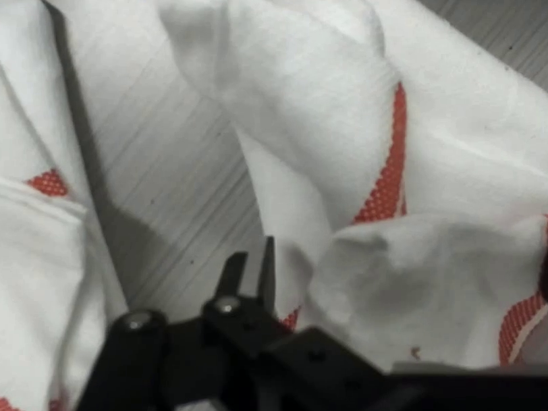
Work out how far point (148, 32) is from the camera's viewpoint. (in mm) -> 181mm
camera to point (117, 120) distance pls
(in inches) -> 7.3in
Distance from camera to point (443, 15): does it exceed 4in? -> yes
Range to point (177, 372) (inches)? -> 4.0in
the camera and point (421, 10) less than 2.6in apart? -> no
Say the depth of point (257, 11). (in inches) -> 4.6in
